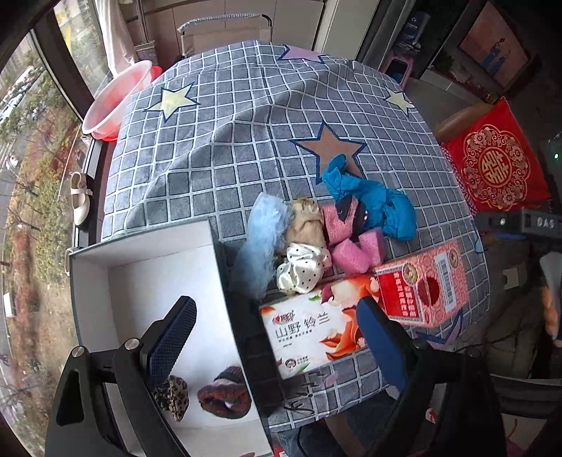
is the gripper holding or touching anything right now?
no, nothing in the jaws
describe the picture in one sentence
A gripper's view looking down on a bed with a grey-blue checked, star-patterned cover, with a pile of small colourful cloth items and red and white printed cardboard on it, next to an open white bin holding a couple of dark fabric items.
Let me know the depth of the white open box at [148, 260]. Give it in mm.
284mm
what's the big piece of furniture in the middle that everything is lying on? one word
bed
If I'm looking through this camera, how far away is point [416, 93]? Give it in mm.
1363mm
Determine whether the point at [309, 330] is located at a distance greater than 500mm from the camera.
no
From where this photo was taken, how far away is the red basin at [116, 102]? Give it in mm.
659mm
